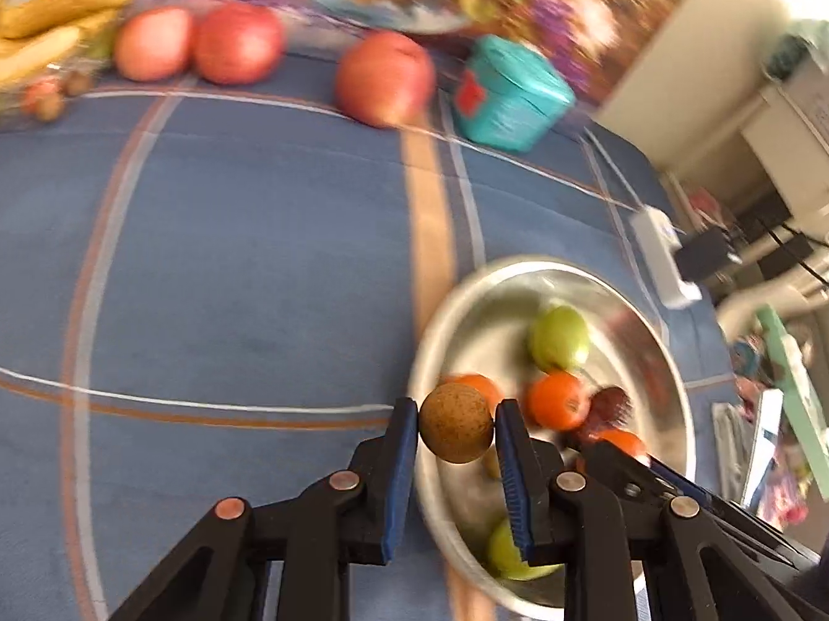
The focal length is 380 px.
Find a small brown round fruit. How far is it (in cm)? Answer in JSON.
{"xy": [456, 423], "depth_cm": 11.2}
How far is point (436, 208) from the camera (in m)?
0.25
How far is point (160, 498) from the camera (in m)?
0.12
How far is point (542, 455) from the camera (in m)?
0.09
